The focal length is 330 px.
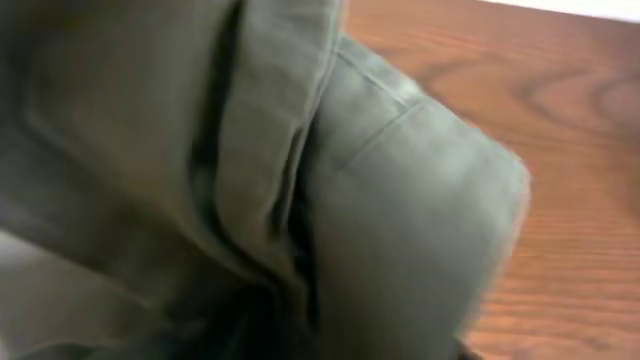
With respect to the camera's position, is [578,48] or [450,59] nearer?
[450,59]

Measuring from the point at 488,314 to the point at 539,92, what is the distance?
23.2cm

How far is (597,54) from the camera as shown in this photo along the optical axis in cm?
36.3

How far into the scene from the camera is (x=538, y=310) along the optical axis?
0.298 m

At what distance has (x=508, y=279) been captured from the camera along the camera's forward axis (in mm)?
296

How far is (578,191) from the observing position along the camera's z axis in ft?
1.076

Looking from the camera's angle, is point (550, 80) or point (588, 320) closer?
point (588, 320)

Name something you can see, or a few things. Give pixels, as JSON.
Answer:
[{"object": "khaki cloth", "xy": [400, 200]}]

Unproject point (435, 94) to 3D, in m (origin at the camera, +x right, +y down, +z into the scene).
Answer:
(0.108, -0.082, 0.310)

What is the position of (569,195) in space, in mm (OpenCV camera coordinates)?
(249, 15, 325)

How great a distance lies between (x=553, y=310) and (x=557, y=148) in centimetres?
16.0

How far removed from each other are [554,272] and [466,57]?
0.741 ft

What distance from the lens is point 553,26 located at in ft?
1.168

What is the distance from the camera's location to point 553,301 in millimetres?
302

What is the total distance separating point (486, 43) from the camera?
333mm

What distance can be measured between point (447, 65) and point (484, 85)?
0.143 ft

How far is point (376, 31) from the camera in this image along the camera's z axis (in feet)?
1.010

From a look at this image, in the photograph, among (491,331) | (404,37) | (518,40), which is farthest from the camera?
(518,40)
